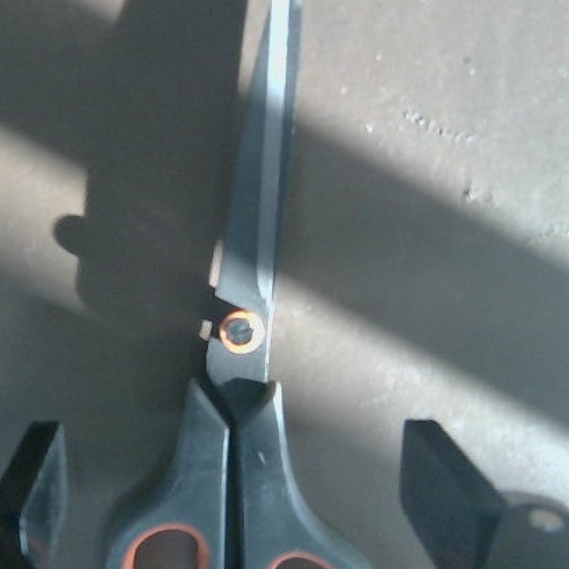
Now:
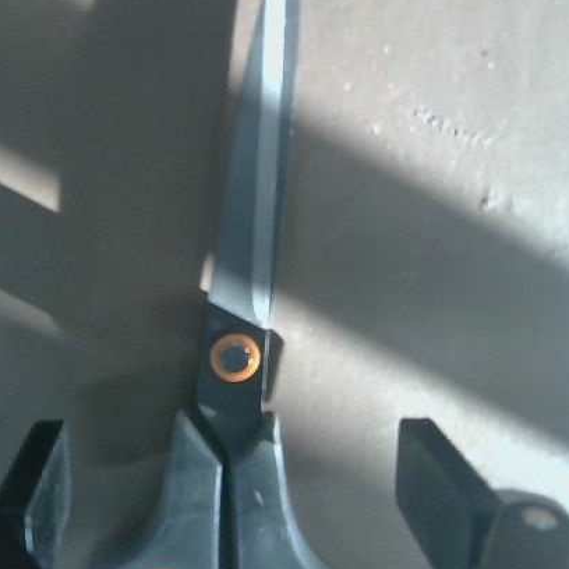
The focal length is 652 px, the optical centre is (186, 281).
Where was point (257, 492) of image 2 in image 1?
[260, 453]
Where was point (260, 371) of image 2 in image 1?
[263, 345]
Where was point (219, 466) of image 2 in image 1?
[227, 429]
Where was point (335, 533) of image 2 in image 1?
[331, 493]
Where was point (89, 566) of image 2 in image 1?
[110, 518]
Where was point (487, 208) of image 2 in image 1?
[469, 200]
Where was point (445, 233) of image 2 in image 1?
[431, 222]
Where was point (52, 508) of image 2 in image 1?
on the gripper
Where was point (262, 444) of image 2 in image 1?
[265, 410]
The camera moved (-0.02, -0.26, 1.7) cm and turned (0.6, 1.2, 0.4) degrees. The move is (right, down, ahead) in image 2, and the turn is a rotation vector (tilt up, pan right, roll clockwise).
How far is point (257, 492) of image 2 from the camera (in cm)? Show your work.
In image 1: (260, 453)
Lens distortion: small
Corrected for the turn = (260, 453) rotated by (-0.6, -1.2, -0.4) degrees = (248, 459)
Disparity in y = 459 - 492 = -33 px
Pixels from centre = 459 - 281 = 178 px
Depth = (focal length * move down - pixels from centre * move ahead) / disparity = (652 * (-0.26) - 178 * 1.7) / (-33) = (-169.52 - 302.6) / (-33) = -472.12 / (-33) = 14.3 cm
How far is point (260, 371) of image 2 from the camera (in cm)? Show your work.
In image 1: (263, 345)
Lens distortion: small
Corrected for the turn = (263, 345) rotated by (-0.6, -1.2, -0.4) degrees = (250, 351)
Disparity in y = 351 - 371 = -20 px
Pixels from centre = 351 - 281 = 70 px
Depth = (focal length * move down - pixels from centre * move ahead) / disparity = (652 * (-0.26) - 70 * 1.7) / (-20) = (-169.52 - 119) / (-20) = -288.52 / (-20) = 14.4 cm
